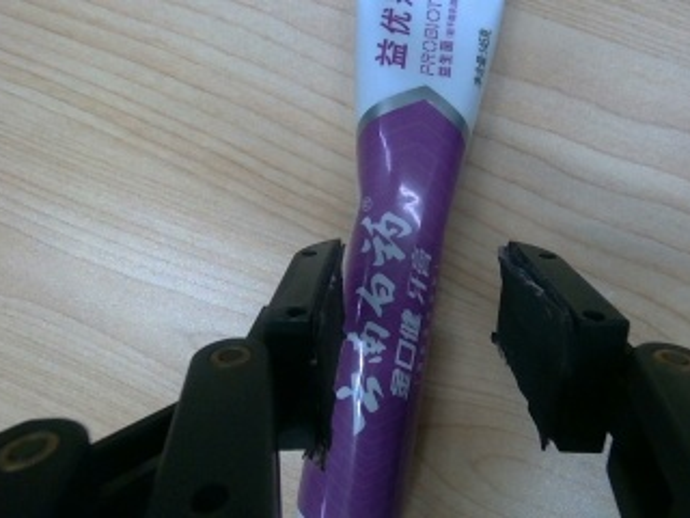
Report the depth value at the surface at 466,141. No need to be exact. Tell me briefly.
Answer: The distance from the camera to the surface at 466,141 is 0.12 m.
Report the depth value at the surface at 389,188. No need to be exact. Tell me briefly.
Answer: The distance from the camera to the surface at 389,188 is 0.12 m.
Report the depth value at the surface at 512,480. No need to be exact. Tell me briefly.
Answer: The distance from the camera to the surface at 512,480 is 0.14 m.
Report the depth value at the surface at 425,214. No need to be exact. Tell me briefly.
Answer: The distance from the camera to the surface at 425,214 is 0.12 m.
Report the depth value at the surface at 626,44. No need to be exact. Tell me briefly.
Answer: The distance from the camera to the surface at 626,44 is 0.13 m.
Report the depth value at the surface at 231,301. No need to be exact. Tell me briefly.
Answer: The distance from the camera to the surface at 231,301 is 0.15 m.
